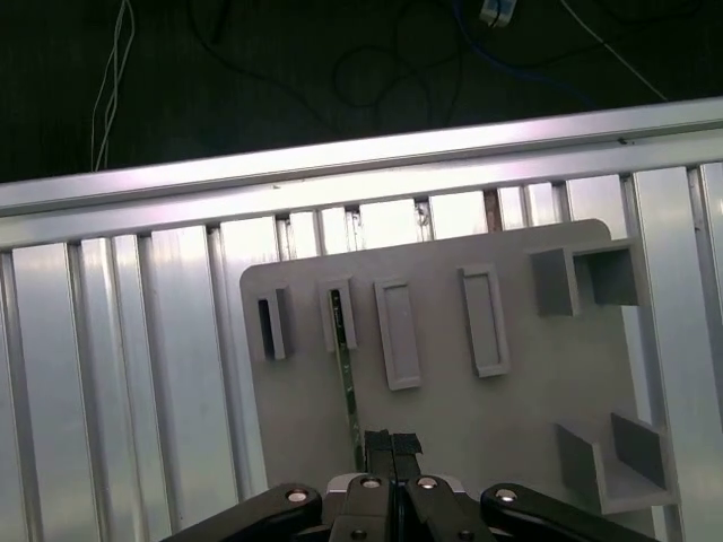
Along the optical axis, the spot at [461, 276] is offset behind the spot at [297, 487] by 5 in.
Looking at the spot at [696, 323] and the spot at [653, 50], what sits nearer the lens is the spot at [696, 323].
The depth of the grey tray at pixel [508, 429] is 10 in.
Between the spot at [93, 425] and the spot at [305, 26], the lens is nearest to the spot at [93, 425].
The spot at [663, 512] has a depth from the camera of 10 in.
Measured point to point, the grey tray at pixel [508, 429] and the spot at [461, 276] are 3 in apart.
